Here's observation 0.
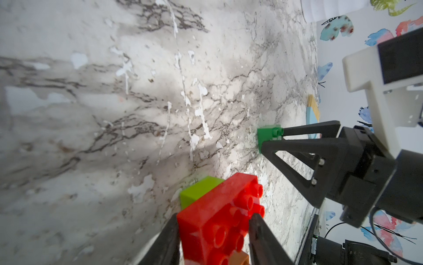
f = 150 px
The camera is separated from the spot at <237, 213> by 83 mm.
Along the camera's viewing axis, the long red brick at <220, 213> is 77 mm out.
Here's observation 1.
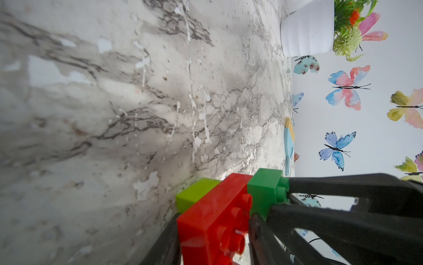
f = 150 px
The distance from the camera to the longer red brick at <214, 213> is 71 mm.
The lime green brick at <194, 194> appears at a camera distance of 88 mm.
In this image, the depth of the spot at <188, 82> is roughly 106 mm.
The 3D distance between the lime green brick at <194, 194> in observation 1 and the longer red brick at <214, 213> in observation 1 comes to 21 mm.
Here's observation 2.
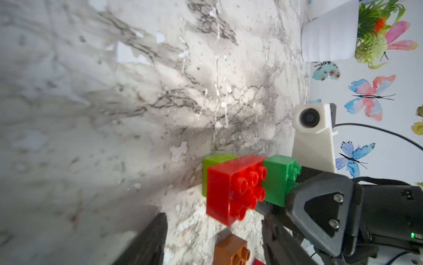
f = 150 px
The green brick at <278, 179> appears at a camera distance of 114 mm.
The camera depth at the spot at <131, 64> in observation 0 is 84 mm.
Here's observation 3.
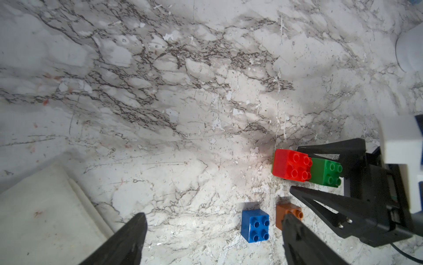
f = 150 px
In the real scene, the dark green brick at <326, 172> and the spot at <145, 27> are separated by 273 mm, point to point.
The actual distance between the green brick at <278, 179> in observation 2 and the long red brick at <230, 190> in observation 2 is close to 47 mm.
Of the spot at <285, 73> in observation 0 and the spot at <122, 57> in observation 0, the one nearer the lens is the spot at <122, 57> in observation 0.
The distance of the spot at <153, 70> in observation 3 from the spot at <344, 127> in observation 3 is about 359 mm.
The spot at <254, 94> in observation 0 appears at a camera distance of 186 mm.
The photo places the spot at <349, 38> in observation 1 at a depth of 371 mm.
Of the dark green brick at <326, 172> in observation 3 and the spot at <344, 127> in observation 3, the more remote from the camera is the spot at <344, 127> in observation 3.
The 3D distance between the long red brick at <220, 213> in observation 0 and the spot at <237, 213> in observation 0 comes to 12 mm.
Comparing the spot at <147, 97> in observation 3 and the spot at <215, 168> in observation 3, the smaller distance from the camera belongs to the spot at <147, 97> in observation 3.
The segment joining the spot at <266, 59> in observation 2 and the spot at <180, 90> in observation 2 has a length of 178 mm.
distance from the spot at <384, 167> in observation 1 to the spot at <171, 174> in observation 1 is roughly 754 mm
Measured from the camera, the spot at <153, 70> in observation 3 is 175 mm away.
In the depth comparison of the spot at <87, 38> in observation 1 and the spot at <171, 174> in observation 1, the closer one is the spot at <87, 38> in observation 1.
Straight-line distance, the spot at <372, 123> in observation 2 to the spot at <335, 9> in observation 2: 398 mm.
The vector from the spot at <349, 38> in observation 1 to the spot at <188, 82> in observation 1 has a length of 485 mm.
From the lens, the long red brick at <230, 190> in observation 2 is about 89 mm away.
